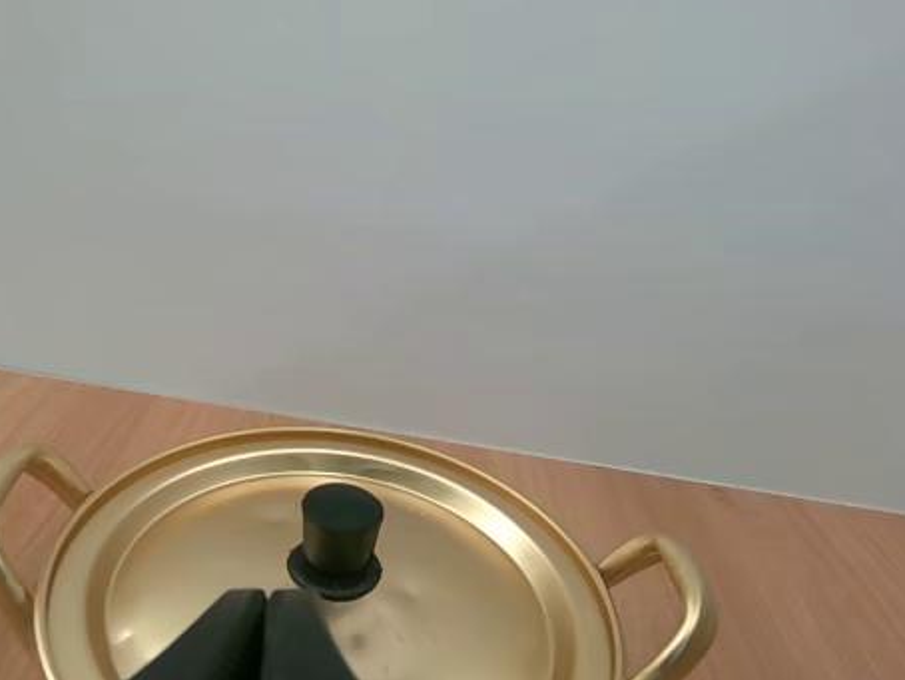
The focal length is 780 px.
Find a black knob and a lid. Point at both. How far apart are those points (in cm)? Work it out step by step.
Black knob: at (333, 561), depth ≈ 21.9 cm
Lid: at (475, 627), depth ≈ 22.0 cm
Difference across the image ≈ 4.4 cm
Depth difference = 22.0 - 21.9 = 0.1 cm
Total distance = sqrt(difference across the image^2 + depth difference^2) = sqrt(4.4^2 + 0.1^2) = 4.4 cm
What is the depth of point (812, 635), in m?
0.344
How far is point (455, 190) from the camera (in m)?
0.375
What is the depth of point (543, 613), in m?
0.232
